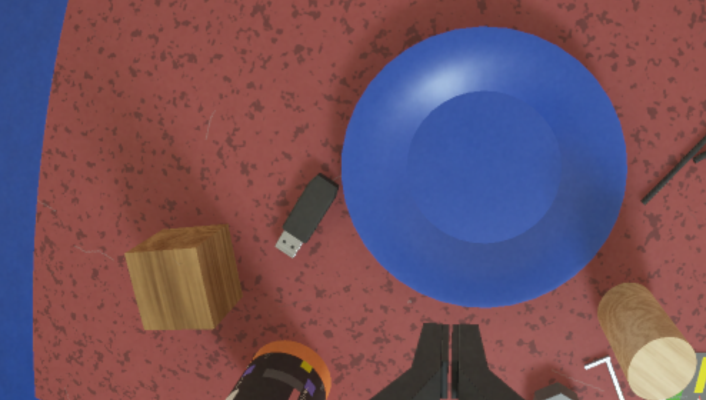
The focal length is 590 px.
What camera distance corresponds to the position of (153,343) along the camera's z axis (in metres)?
0.359

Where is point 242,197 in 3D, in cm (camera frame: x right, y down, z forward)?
(-6.2, -0.1, 32.3)

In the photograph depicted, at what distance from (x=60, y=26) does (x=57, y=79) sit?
0.888 metres

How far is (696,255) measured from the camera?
0.930 feet

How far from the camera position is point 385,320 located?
32.5 cm

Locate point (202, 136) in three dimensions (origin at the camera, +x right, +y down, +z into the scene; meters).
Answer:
(-0.084, -0.035, 0.320)

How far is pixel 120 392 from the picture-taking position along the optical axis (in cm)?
37.5

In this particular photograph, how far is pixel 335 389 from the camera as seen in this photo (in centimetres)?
34.2

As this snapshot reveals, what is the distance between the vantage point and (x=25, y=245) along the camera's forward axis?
1200mm

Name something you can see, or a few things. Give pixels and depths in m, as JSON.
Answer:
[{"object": "plug", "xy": [307, 213], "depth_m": 0.309}, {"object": "hex key", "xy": [612, 375], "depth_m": 0.306}, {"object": "block", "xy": [185, 277], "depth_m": 0.292}, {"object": "plate", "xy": [483, 167], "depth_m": 0.291}, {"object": "cylinder", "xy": [646, 342], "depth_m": 0.232}, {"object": "nut", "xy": [558, 395], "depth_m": 0.303}]

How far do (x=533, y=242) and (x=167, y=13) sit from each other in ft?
0.771

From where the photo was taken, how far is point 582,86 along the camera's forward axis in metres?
0.262

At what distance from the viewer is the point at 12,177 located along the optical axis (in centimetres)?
116.6
